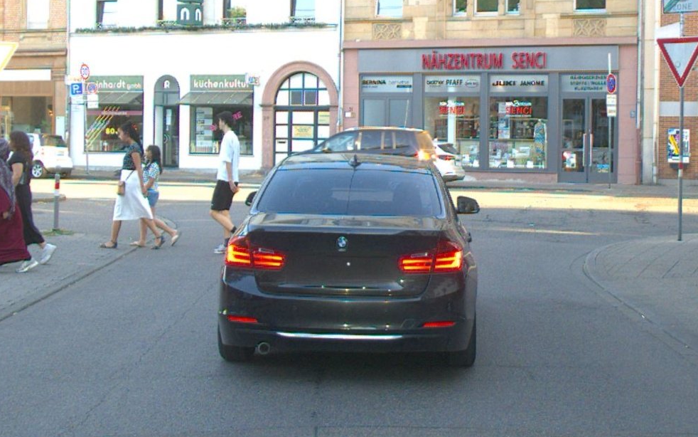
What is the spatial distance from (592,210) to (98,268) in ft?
39.9

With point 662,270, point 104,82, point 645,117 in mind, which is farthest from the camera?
point 104,82

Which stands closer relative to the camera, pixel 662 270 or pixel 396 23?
pixel 662 270

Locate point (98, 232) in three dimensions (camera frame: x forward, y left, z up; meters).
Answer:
(19.28, 4.12, -0.20)

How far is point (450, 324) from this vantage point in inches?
281

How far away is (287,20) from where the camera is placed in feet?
137

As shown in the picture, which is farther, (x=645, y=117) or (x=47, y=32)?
(x=47, y=32)

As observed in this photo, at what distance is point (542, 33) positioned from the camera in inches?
1496

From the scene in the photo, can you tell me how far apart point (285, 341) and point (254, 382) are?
44 centimetres

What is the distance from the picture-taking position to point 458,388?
7.26 m

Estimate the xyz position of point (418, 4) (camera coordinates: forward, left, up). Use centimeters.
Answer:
(3978, -242, 712)

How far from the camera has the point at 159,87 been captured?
44334 millimetres

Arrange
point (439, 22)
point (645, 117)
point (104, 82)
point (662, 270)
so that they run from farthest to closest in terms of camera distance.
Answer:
1. point (104, 82)
2. point (439, 22)
3. point (645, 117)
4. point (662, 270)

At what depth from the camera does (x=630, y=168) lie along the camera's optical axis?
37052 mm

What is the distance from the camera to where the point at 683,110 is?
36.2 meters

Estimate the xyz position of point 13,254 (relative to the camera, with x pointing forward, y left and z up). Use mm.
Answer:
(13608, 3858, -386)

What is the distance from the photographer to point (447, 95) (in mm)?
39582

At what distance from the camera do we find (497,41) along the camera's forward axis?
3850 cm

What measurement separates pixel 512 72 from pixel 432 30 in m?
3.23

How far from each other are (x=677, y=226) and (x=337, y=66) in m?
22.4

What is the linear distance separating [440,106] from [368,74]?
339 centimetres

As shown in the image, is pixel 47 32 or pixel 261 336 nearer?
pixel 261 336

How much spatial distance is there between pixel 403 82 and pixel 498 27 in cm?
402
